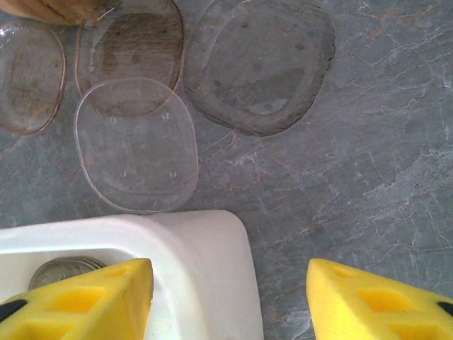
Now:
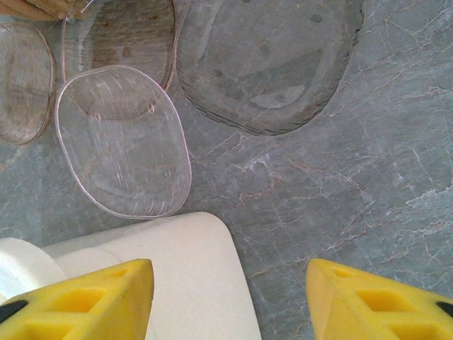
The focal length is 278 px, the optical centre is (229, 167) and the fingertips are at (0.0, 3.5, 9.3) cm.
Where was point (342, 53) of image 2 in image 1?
[318, 75]
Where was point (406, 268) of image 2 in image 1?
[362, 247]
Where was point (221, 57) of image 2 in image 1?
[221, 69]
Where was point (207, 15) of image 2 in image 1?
[210, 34]
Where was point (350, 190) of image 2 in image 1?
[320, 184]
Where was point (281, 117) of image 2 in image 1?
[268, 122]
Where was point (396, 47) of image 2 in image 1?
[359, 74]
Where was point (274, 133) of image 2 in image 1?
[262, 134]
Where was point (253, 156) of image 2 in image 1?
[243, 154]
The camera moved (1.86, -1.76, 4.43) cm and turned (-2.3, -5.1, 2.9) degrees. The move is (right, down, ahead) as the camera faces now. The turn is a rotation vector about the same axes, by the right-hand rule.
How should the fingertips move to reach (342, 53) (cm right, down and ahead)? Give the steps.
In image 1: (318, 75)
Lens distortion: small
Without the rotation = (318, 75) rotated by (2.3, 5.1, -2.9) degrees = (342, 54)
Disparity in y = 54 - 53 = 1 px, too small to triangulate
Estimated depth ≈ 20.9 cm
Right of the camera ≈ 8.6 cm
Down from the camera ≈ -8.7 cm
From the fingertips = (right, down, depth) - fingertips = (8.6, -8.7, 20.9) - (0.0, 3.5, 9.3) = (8.6, -12.2, 11.6) cm
Is that point where the fingertips would close? no
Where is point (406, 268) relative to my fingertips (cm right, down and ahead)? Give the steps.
In image 1: (362, 247)
Lens distortion: small
Without the rotation = (362, 247) rotated by (2.3, 5.1, -2.9) degrees = (396, 231)
Disparity in y = 231 - 268 = -37 px
Pixels from centre = 231 - 167 = 64 px
Depth = (focal length · move down - pixels from centre · move ahead) / disparity = (278 · (-1.76) - 64 · 4.43) / (-37) = (-489.28 - 283.52) / (-37) = -772.8 / (-37) = 20.9 cm
Right of the camera ≈ 13.5 cm
Down from the camera ≈ 7.7 cm
From the fingertips = (right, down, depth) - fingertips = (13.5, 7.7, 20.9) - (0.0, 3.5, 9.3) = (13.5, 4.2, 11.6) cm
Is that point where the fingertips would close? no
